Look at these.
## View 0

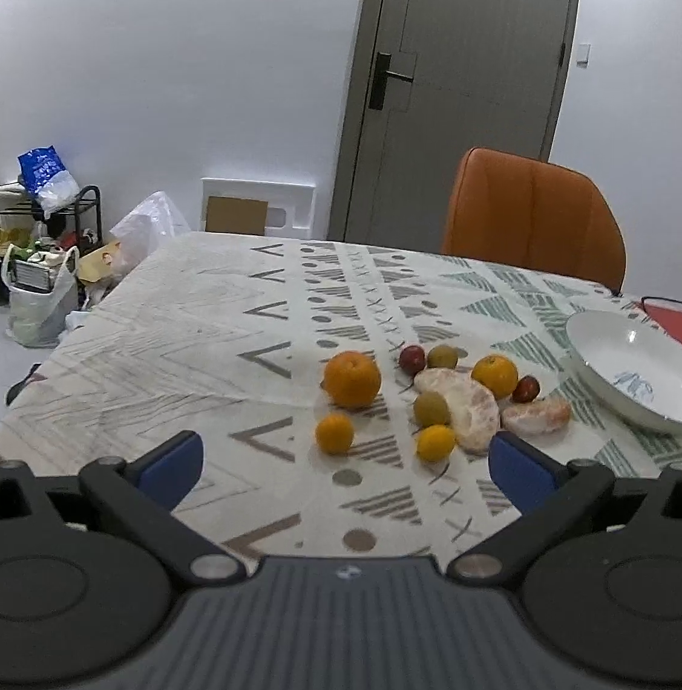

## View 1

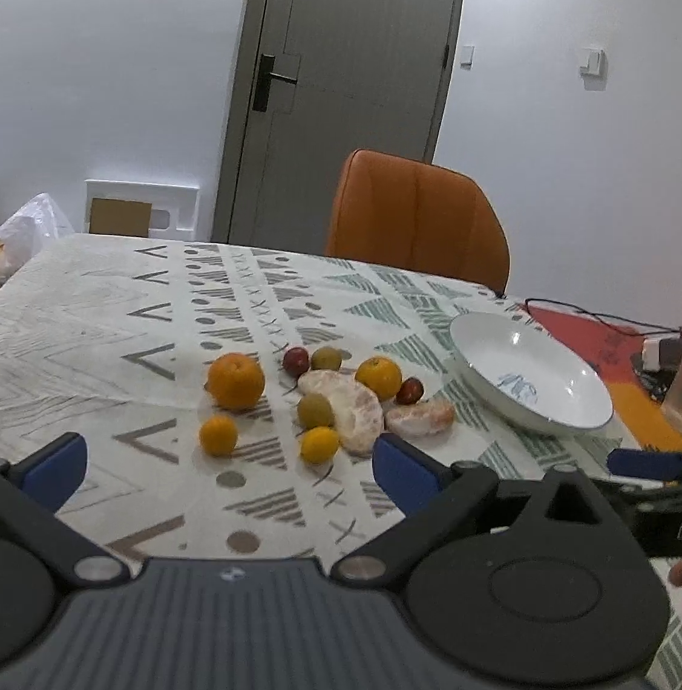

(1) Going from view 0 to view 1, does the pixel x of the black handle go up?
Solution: no
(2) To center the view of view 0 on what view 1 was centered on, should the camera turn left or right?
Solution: right
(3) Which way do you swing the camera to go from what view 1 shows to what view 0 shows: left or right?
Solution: left
